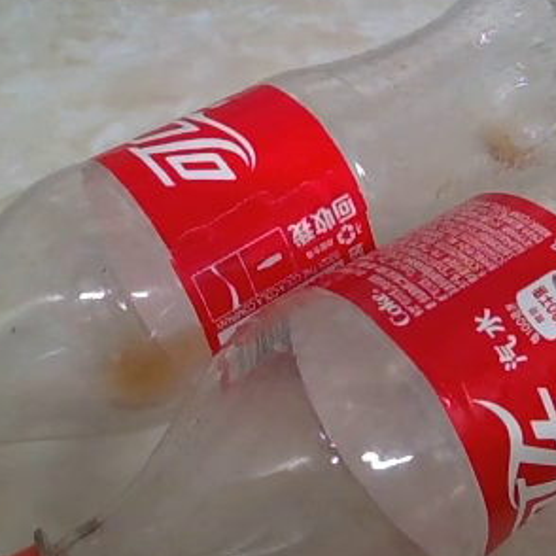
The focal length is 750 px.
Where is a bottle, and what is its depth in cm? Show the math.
Position in the image: (381, 428)
Edges: (363, 257), (512, 533)
Span in pixels = sqrt((512 - 363)^2 + (533 - 257)^2) = 314 px
Actual span: about 5.6 cm
Depth = focal length * actual span / span in pixels = 750 * 5.6 / 314 = 13.4 cm
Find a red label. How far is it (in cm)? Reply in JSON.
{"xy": [519, 324], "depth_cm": 12.8}
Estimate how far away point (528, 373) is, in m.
0.126
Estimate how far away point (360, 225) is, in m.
0.165
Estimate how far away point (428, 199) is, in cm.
17.4
